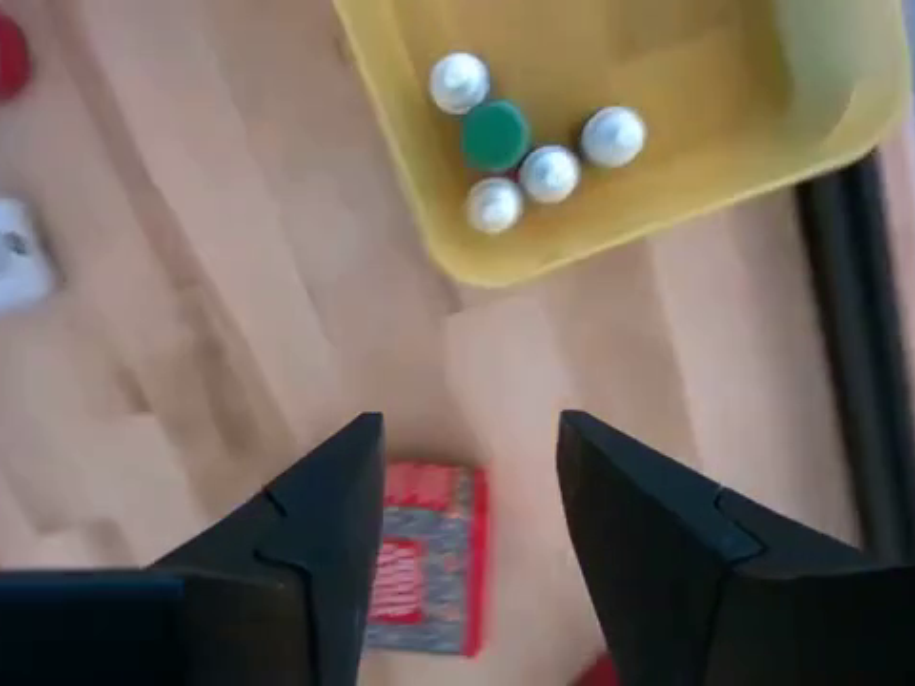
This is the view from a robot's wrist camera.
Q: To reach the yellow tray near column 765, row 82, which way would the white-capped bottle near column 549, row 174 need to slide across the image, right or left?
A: right
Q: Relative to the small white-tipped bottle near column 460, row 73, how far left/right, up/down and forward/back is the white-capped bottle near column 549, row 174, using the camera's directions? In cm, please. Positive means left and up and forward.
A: [-2.7, -2.9, +0.2]
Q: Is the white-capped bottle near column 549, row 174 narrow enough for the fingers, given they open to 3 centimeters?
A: yes
